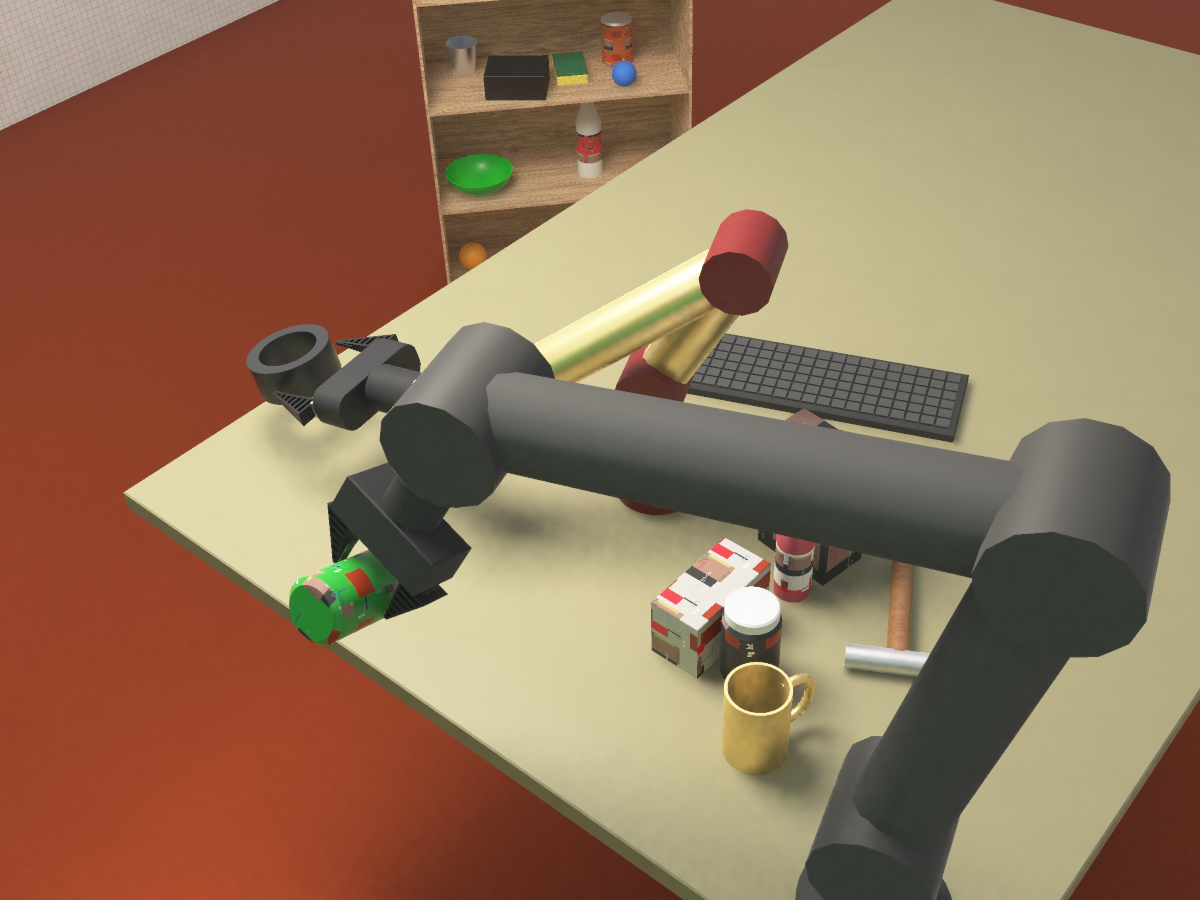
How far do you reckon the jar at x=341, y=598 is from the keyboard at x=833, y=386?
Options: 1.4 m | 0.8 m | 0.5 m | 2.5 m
0.8 m
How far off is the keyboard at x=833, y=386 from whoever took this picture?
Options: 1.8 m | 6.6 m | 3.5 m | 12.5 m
1.8 m
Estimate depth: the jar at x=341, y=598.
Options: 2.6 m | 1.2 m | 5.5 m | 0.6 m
1.2 m
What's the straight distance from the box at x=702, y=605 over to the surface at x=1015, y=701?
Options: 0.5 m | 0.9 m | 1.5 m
0.5 m
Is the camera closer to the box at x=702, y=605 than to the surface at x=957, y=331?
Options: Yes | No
Yes
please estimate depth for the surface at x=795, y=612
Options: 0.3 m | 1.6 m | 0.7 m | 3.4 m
1.6 m
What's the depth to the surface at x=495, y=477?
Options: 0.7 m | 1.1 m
1.1 m
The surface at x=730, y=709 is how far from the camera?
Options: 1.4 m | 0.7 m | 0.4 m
1.4 m
